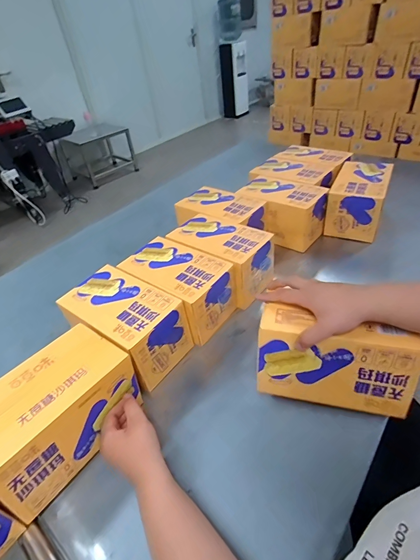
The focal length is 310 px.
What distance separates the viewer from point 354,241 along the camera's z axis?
85.6 centimetres

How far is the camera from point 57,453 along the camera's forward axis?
43.2 cm

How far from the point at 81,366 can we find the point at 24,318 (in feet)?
1.439

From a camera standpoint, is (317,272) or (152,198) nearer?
(317,272)

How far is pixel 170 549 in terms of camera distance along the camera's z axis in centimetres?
34.2

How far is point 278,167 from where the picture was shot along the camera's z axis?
0.982m

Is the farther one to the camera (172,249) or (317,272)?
(317,272)

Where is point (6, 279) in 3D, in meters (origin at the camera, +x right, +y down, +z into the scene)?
(-0.546, -0.002, 0.840)

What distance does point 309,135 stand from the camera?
5.731 ft

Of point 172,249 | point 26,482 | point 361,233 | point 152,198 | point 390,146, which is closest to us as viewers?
point 26,482

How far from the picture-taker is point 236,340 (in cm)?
69.9

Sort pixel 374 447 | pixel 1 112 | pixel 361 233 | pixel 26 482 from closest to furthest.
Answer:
pixel 26 482
pixel 374 447
pixel 361 233
pixel 1 112

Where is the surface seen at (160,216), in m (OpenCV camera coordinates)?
(-0.163, -0.208, 1.032)

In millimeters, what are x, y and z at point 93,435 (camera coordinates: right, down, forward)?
(-179, 240, 481)

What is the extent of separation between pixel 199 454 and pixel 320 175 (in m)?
0.776

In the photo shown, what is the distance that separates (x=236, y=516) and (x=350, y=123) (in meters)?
1.741

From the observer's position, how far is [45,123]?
229.1 centimetres

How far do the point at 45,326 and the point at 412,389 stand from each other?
77.5cm

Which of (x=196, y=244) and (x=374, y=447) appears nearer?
(x=374, y=447)

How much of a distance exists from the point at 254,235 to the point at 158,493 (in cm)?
51.0

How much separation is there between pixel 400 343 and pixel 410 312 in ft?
0.155

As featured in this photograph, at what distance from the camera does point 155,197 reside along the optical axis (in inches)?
39.96

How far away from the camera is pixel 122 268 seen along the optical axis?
66.4 cm
